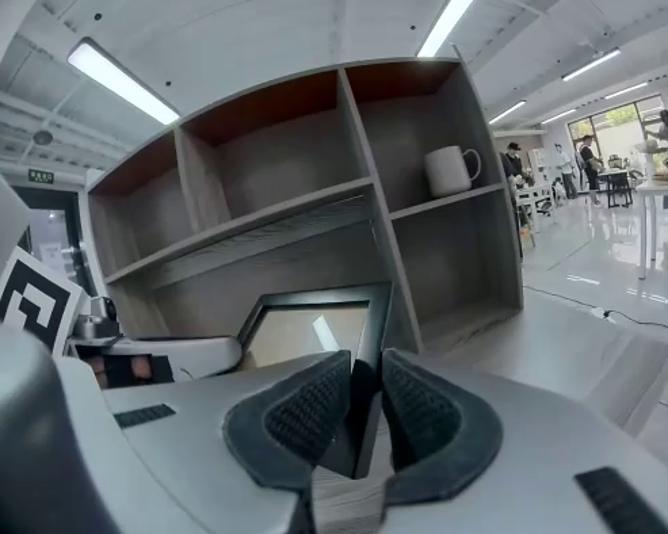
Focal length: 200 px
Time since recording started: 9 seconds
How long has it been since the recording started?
It has been 9 seconds since the recording started.
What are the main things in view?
Shelf unit, mug, black frame, gripper, people, tables, ceiling lights
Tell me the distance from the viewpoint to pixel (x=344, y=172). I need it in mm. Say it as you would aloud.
four hundred eighteen millimetres
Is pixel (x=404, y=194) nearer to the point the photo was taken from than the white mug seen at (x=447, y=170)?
nope
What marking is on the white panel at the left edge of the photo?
It has a black and white square marker pattern, like a fiducial tag.
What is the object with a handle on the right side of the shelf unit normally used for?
It is normally used for drinking hot drinks such as coffee or tea.
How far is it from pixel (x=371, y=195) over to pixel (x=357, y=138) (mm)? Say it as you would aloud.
one hundred one millimetres
